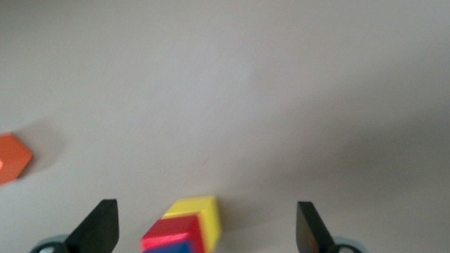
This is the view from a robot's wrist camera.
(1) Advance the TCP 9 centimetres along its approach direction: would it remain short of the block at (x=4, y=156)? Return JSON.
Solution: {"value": true}
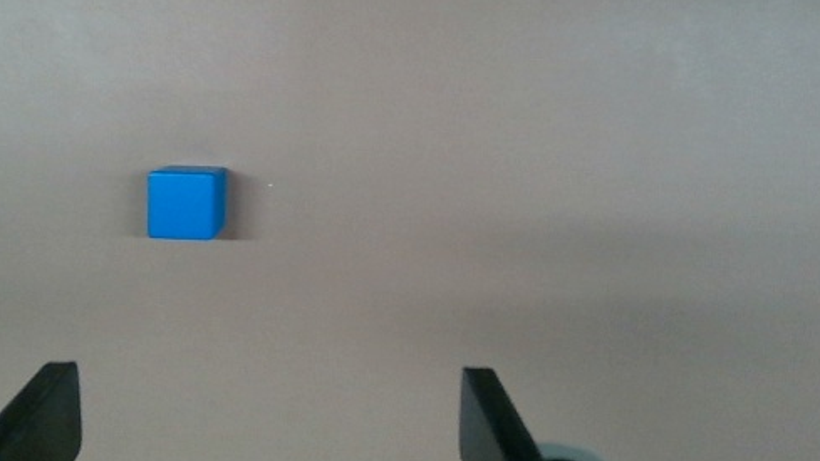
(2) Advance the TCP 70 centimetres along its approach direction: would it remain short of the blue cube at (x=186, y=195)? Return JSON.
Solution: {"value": false}
